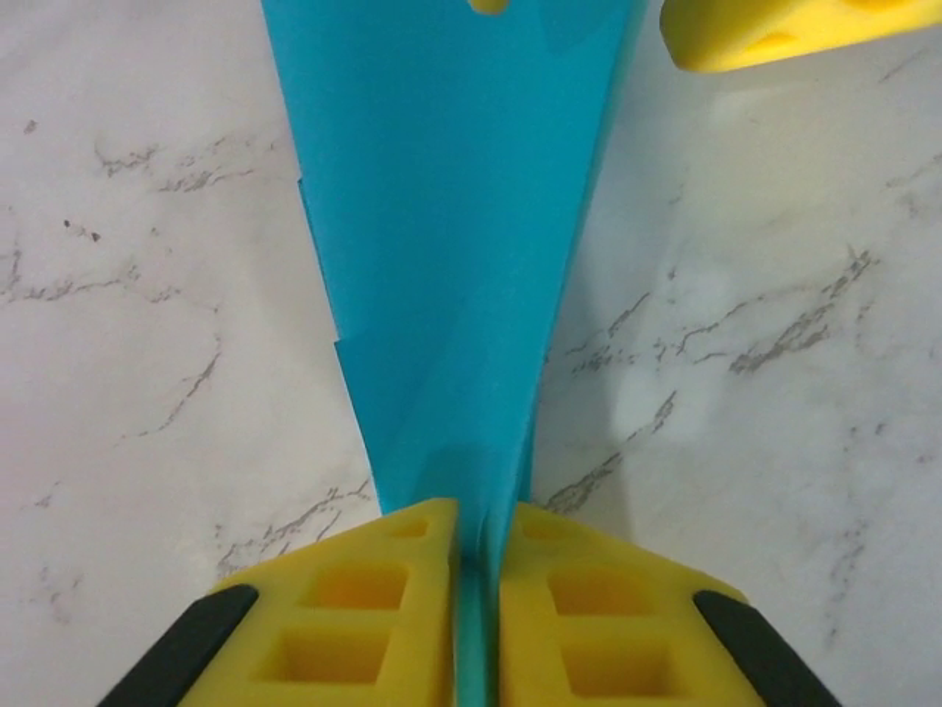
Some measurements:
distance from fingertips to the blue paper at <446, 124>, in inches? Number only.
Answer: 3.1
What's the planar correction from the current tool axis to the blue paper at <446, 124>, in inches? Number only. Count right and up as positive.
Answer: -0.3, 2.2
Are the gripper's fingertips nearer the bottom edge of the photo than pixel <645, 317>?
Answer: yes
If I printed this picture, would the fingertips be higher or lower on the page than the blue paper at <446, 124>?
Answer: lower
